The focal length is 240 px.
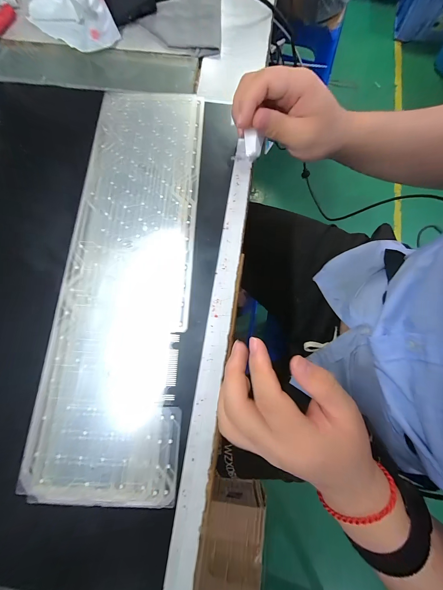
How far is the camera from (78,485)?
0.210 meters

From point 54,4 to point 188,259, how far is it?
40.7 cm

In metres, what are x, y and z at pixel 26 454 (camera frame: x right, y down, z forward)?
(-0.167, 0.136, 0.220)

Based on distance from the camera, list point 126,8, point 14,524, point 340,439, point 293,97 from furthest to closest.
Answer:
point 126,8
point 14,524
point 293,97
point 340,439

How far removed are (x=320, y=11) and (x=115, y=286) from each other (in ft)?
3.746

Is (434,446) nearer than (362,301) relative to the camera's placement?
Yes

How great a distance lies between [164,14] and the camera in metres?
0.296

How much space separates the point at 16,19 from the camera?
12.48 inches

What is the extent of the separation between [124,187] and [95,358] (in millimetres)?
179

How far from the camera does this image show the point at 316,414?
0.176m

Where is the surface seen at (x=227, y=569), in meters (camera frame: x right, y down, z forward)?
(0.022, 0.815, 0.754)

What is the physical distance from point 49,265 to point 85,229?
0.056m

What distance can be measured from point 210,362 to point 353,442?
123mm

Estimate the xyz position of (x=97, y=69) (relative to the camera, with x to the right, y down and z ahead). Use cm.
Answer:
(-16.3, -29.9, 30.2)

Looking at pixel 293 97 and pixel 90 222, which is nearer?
pixel 293 97

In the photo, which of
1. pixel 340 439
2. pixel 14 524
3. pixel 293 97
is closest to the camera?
pixel 340 439

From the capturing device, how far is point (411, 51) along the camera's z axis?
4.571 ft

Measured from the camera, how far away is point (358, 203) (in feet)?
1.663

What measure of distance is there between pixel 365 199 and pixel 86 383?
59.5 centimetres

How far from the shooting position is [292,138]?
0.725 feet

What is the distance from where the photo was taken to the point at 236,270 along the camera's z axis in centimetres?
23.5

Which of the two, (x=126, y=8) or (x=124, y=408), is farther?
(x=126, y=8)

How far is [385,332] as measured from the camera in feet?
0.869
